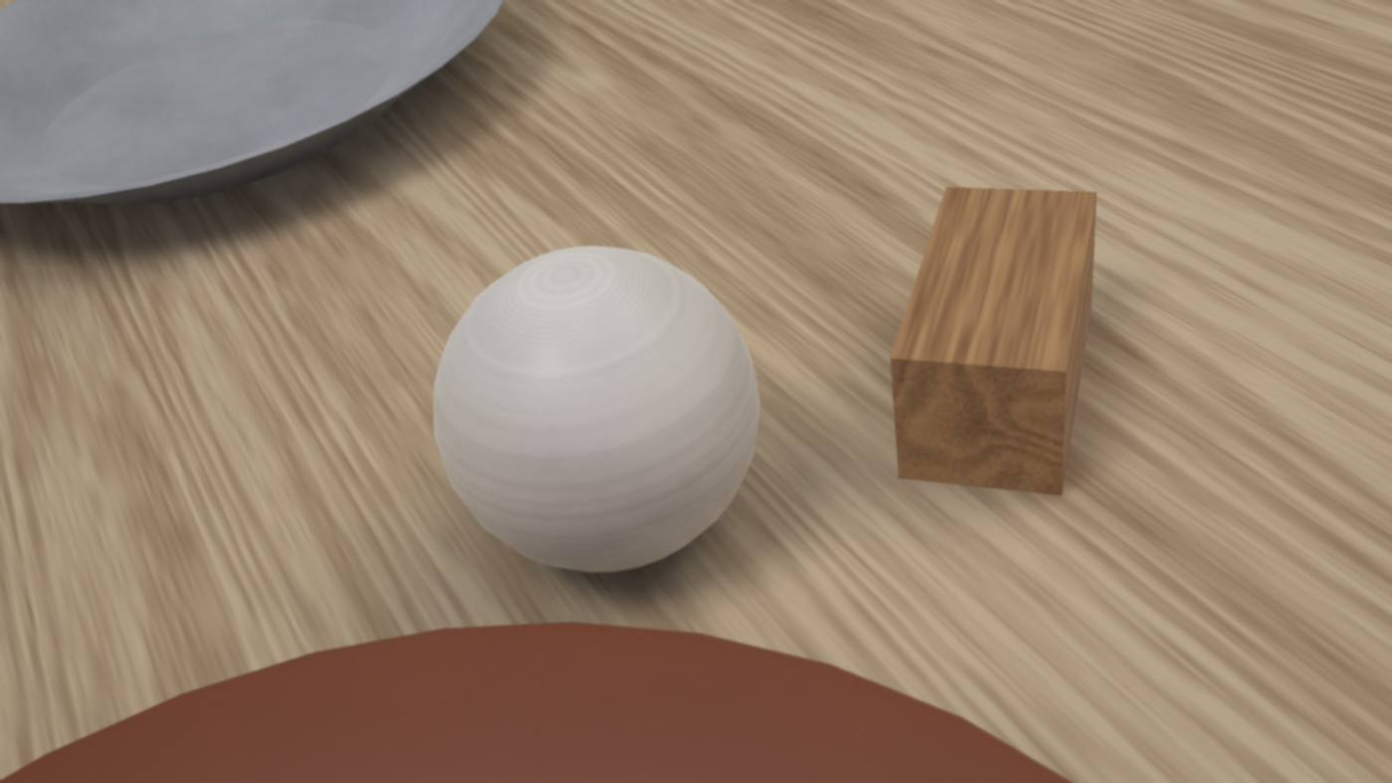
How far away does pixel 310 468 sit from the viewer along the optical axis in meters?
0.275

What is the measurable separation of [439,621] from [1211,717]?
12.7 cm

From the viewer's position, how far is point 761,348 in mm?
285

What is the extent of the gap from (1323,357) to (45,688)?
243 mm

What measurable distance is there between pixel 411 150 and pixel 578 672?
22.0cm

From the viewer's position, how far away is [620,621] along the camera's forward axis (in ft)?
0.756

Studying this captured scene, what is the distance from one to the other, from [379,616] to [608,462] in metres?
0.062

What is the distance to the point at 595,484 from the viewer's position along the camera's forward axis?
206mm

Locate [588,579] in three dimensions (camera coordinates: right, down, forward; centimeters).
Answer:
(-1.9, 3.4, 23.9)

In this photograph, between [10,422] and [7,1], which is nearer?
[10,422]

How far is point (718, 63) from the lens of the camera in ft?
1.301

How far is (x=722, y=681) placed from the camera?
7.73 inches

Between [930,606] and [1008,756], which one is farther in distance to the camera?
[930,606]

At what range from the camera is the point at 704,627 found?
0.743ft

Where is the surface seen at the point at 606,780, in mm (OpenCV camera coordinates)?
(-13, 55, 191)

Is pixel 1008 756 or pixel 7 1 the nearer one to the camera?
pixel 1008 756

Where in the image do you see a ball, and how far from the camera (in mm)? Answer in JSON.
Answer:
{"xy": [596, 408], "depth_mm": 204}

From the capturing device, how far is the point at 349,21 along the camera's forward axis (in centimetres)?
45.3
